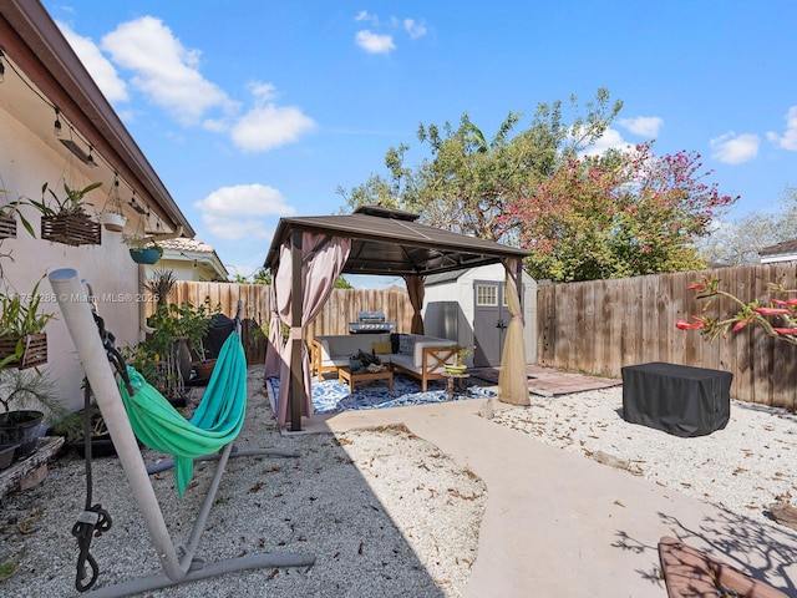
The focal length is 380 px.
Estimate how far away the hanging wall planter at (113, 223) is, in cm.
367.4
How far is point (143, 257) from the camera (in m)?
4.67
